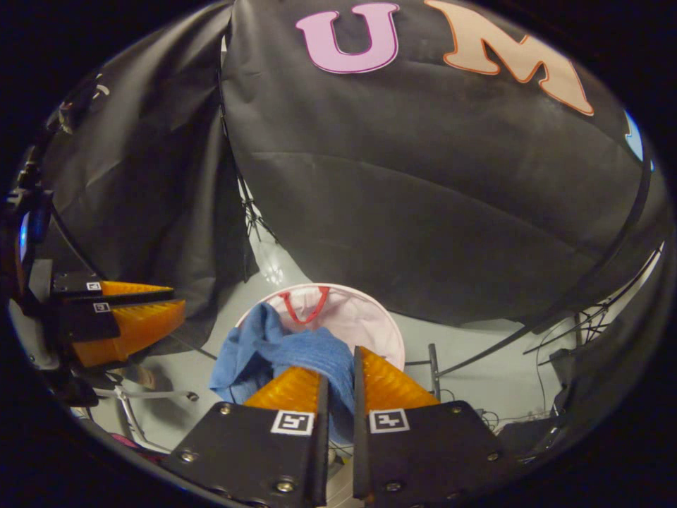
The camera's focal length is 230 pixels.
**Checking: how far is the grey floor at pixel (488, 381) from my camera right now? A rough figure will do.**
Relative to the camera, the grey floor at pixel (488, 381) sits at a depth of 54 centimetres.

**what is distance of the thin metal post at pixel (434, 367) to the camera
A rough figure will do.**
In this image, the depth of the thin metal post at pixel (434, 367) is roughly 61 centimetres.

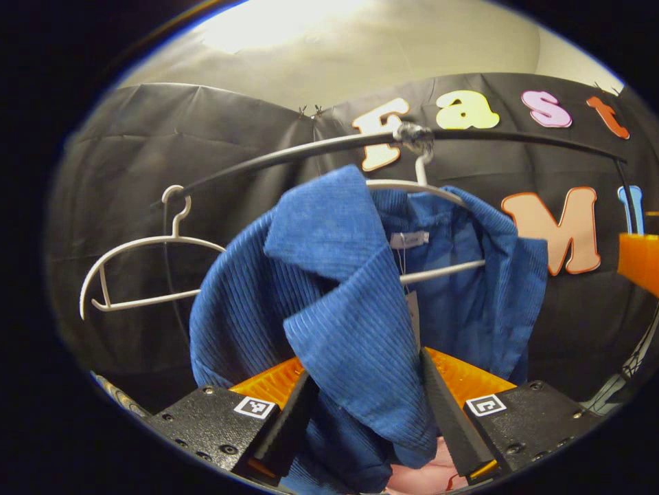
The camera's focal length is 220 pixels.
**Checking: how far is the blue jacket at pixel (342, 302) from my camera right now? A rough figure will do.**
Relative to the camera, the blue jacket at pixel (342, 302) sits at a depth of 11 centimetres.

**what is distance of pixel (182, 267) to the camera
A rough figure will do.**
In this image, the depth of pixel (182, 267) is roughly 50 centimetres.

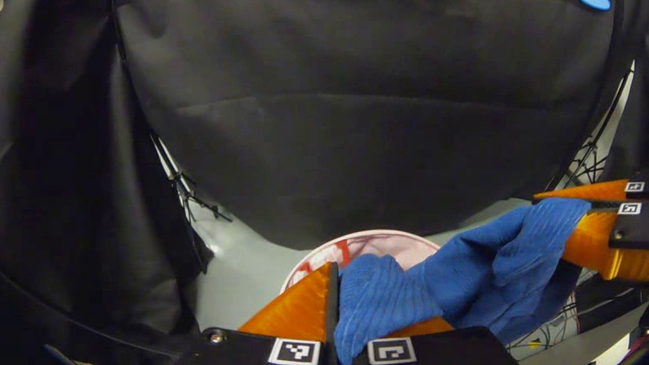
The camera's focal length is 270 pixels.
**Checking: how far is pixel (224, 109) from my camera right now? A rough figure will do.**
Relative to the camera, pixel (224, 109) sits at a depth of 58 centimetres.

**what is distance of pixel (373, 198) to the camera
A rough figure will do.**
In this image, the depth of pixel (373, 198) is roughly 73 centimetres.

